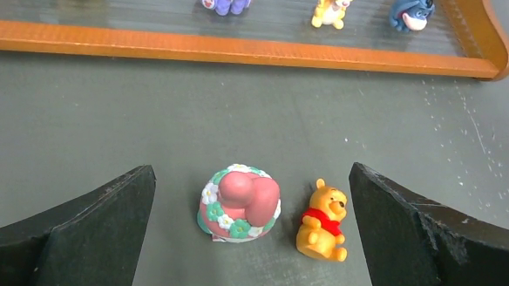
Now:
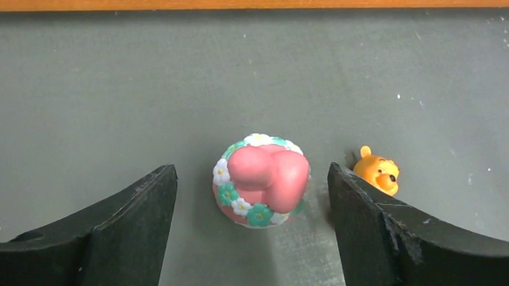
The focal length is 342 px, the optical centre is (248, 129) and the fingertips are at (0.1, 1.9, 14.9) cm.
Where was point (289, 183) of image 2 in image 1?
[265, 202]
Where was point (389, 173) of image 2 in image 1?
[339, 200]
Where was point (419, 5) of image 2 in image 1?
[361, 68]
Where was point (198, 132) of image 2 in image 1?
[181, 162]
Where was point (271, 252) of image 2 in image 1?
[242, 267]
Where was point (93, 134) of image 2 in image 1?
[89, 161]
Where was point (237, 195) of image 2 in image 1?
[222, 212]
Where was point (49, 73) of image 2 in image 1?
[51, 106]
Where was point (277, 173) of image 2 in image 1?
[255, 194]
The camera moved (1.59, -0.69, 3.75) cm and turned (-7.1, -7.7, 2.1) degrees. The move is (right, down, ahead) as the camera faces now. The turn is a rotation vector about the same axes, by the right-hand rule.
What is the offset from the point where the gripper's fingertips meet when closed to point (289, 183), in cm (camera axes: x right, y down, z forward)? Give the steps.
In image 1: (265, 202)
Lens distortion: small
Without the rotation = (265, 202) rotated by (7.1, 7.7, -2.1) degrees = (313, 158)
Parallax in y = 158 - 183 = -25 px
Pixels from centre = 158 - 129 = 29 px
Depth = (focal length × move down - pixels from centre × move ahead) / parallax = (342 × (-0.69) - 29 × 3.75) / (-25) = (-235.98 - 108.75) / (-25) = -344.73 / (-25) = 13.8 cm
Right of the camera = (x - centre x) × depth / focal length = (289 - 248) × 13.8 / 342 = 1.7 cm
Down from the camera = (y - centre y) × depth / focal length = (183 - 129) × 13.8 / 342 = 2.2 cm
Offset = (right, down, depth) - fingertips = (1.7, 2.2, 13.8) - (0.1, 1.9, 14.9) = (1.6, 0.3, -1.1) cm
Would closing now pinch that exact spot? yes
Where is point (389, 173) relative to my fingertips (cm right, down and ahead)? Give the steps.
In image 1: (339, 200)
Lens distortion: small
Without the rotation = (339, 200) rotated by (7.1, 7.7, -2.1) degrees = (390, 155)
Parallax in y = 155 - 173 = -18 px
Pixels from centre = 155 - 129 = 26 px
Depth = (focal length × move down - pixels from centre × move ahead) / parallax = (342 × (-0.69) - 26 × 3.75) / (-18) = (-235.98 - 97.5) / (-18) = -333.48 / (-18) = 18.5 cm
Right of the camera = (x - centre x) × depth / focal length = (389 - 248) × 18.5 / 342 = 7.6 cm
Down from the camera = (y - centre y) × depth / focal length = (173 - 129) × 18.5 / 342 = 2.4 cm
Offset = (right, down, depth) - fingertips = (7.6, 2.4, 18.5) - (0.1, 1.9, 14.9) = (7.5, 0.5, 3.6) cm
Would closing now pinch that exact spot? no
